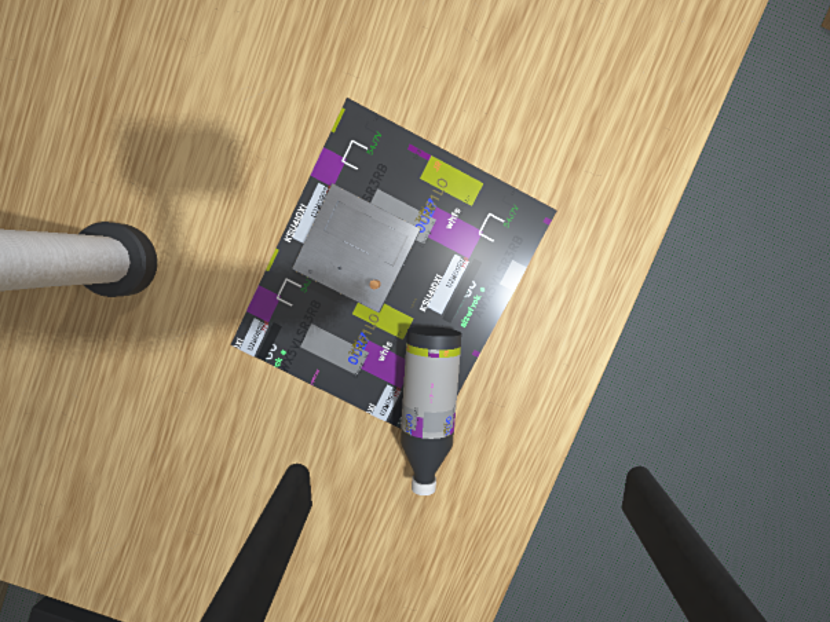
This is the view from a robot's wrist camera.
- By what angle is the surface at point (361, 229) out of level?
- roughly 0°
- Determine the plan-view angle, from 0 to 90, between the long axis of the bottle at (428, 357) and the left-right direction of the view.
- roughly 86°
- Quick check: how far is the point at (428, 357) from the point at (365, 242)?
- roughly 16 centimetres
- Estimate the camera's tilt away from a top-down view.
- roughly 8°
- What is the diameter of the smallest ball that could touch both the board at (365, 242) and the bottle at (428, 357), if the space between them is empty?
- roughly 4 centimetres
